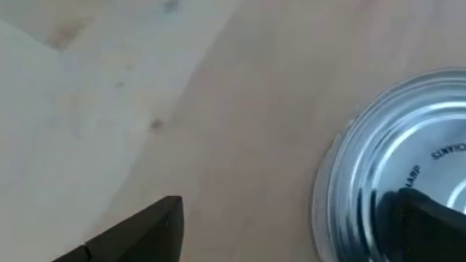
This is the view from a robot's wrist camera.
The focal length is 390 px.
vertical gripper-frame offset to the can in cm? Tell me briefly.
1.8 centimetres up relative to the gripper axis.
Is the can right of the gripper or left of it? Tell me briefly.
right
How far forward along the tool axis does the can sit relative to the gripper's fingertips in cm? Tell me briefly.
About 0.8 centimetres.
